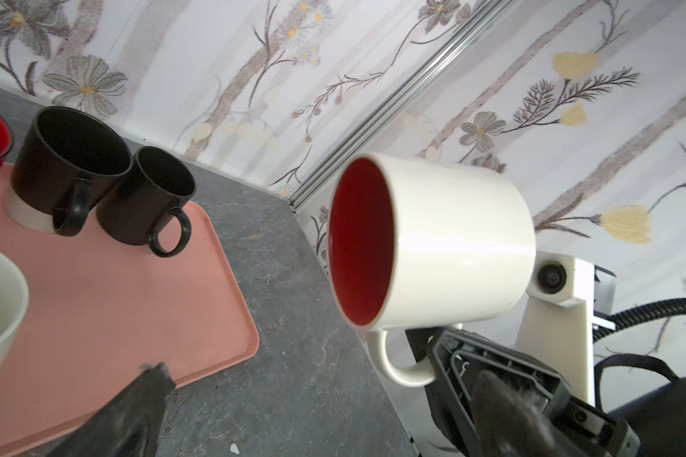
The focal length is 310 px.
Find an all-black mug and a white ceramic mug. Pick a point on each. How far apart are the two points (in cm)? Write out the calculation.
All-black mug: pixel (148, 200), depth ≈ 36.7 cm
White ceramic mug: pixel (432, 228), depth ≈ 12.8 cm
Offset in the image plane ≈ 25.2 cm
Depth offset = 36.7 − 12.8 = 23.9 cm
Straight-line distance = √(offset in the image plane² + depth offset²) = √(25.2² + 23.9²) = 34.7 cm
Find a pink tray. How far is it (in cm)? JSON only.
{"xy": [123, 309], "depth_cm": 34.2}
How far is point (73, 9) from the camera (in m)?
0.42
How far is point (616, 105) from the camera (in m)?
0.64
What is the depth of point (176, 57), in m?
0.53
